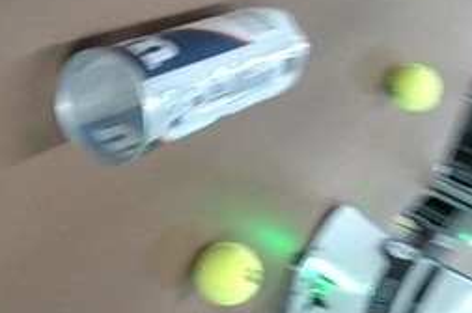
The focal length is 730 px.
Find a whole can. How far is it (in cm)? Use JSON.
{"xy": [135, 95], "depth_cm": 43.4}
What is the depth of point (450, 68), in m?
1.36
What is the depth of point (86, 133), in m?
0.47
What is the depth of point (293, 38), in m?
0.56
